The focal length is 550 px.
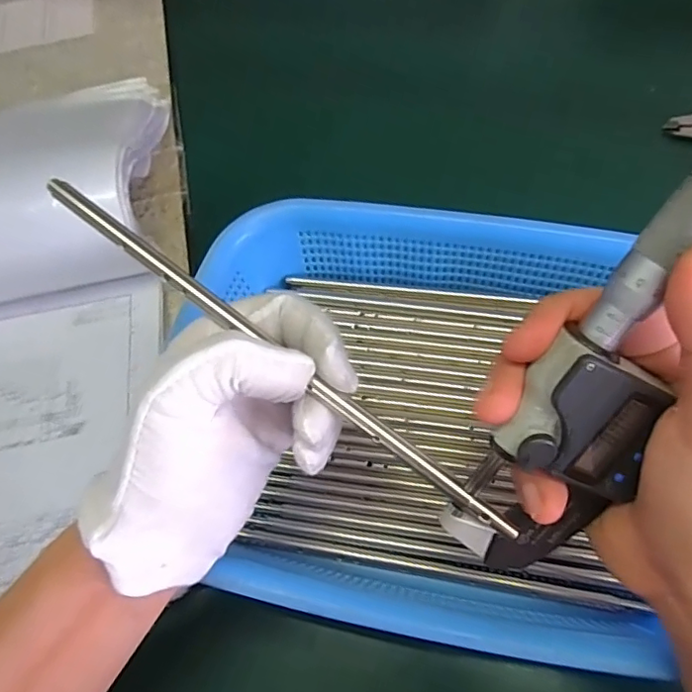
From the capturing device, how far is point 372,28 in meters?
0.630

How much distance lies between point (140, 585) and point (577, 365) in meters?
0.161

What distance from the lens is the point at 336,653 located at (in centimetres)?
28.9

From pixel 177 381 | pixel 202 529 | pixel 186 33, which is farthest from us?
pixel 186 33

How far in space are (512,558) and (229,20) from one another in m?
0.552

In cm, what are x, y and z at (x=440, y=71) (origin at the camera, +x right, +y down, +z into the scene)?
(12.0, -34.4, 68.8)

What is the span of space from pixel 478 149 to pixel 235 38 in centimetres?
35.4

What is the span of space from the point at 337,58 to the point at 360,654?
1.975ft

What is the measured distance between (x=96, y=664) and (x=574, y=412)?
0.207 m

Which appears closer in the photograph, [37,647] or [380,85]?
[37,647]

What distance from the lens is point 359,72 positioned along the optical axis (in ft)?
2.166

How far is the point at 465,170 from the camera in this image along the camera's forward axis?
0.771m

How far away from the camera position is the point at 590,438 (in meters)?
0.166

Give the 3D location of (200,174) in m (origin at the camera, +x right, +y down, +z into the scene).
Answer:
(-0.155, -0.184, 0.609)

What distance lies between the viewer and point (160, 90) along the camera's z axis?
472 mm

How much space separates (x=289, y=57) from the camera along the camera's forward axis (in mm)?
609

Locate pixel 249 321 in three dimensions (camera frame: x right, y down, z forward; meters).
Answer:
(-0.036, -0.009, 0.215)

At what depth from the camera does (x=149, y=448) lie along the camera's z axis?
183 mm

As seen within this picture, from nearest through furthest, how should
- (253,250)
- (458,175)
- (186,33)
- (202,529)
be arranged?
(202,529) → (253,250) → (186,33) → (458,175)

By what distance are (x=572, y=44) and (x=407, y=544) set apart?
65.5cm

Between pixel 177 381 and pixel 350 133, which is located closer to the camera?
pixel 177 381

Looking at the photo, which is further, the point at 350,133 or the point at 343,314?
the point at 350,133

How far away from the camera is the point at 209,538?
0.688ft
